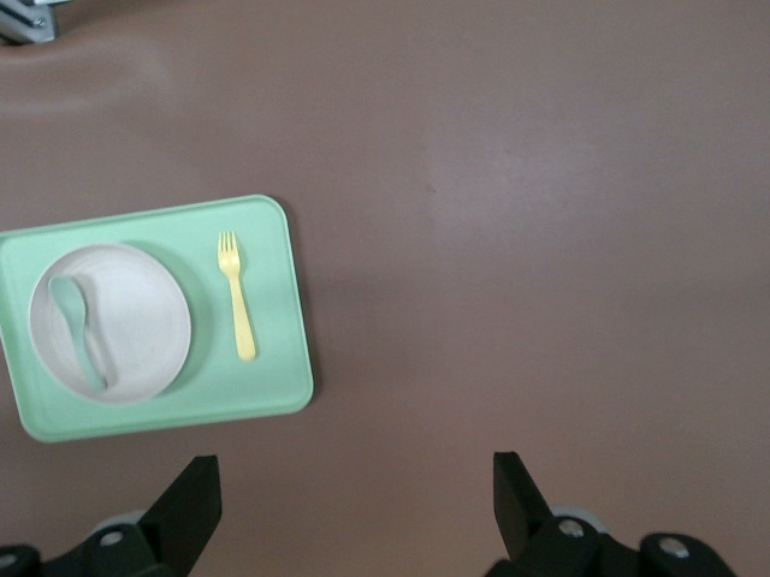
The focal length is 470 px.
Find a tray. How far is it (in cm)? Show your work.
Pixel: (218, 387)
Edge pixels: (135, 213), (166, 427)
Apparent size = √((166 − 135)² + (427 − 213)²) = 216 px
True size ≈ 27.2 cm
Depth = focal length × true size ÷ apparent size = 470 × 27.2 ÷ 216 = 59.2 cm
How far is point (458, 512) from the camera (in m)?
0.59
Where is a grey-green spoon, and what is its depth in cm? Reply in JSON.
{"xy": [67, 297], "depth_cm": 57.1}
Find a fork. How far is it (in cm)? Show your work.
Pixel: (229, 257)
Edge pixels: (224, 232), (246, 360)
Apparent size = √((246 − 224)² + (360 − 232)²) = 130 px
True size ≈ 15.8 cm
Depth = focal length × true size ÷ apparent size = 470 × 15.8 ÷ 130 = 57.1 cm
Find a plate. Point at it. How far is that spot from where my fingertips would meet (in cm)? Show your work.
Where the fingertips would meet: pixel (357, 459), depth ≈ 16.4 cm
Plate: pixel (137, 327), depth ≈ 57.5 cm
Forward = object depth − fingertip depth = 57.5 − 16.4 = 41.1 cm
Right of the fingertips ≈ -30.0 cm
Down from the fingertips ≈ -1.4 cm
Straight-line distance = √(forward² + right² + down²) = √(41.1² + (-30.0)² + (-1.4)²) = 50.9 cm
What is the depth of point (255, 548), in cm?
61.4
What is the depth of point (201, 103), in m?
0.54
